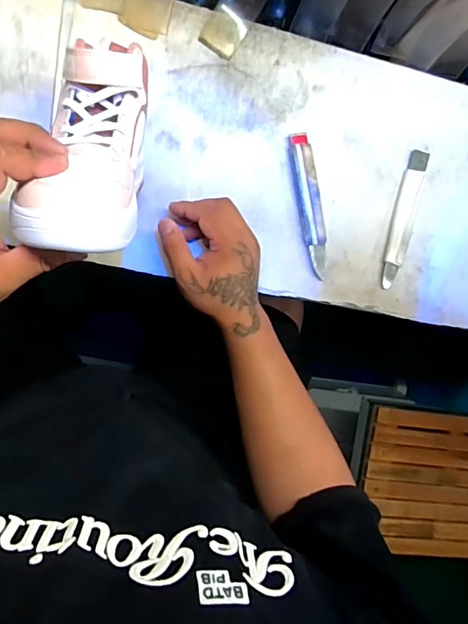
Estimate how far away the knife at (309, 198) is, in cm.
54.4
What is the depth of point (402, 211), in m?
0.56
